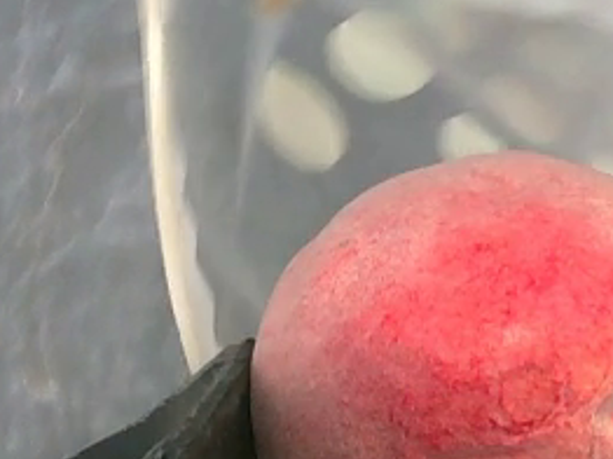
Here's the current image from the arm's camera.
### What is the depth value of the spot at (66, 453)? Give it in mm.
395

### Looking at this photo, is the spot at (164, 76) farther from the camera than the spot at (401, 352)?
Yes

### Using depth, how far is the spot at (66, 453) from the spot at (373, 345)? Give it in mm.
306

### camera-to-spot at (417, 118) minus camera-to-spot at (349, 425)? Give it in mm.
260

### quick q: the spot at (373, 345) under 200 mm from the cam?
Yes

### Need depth of the spot at (54, 296) from the camera. Give it in mm.
406

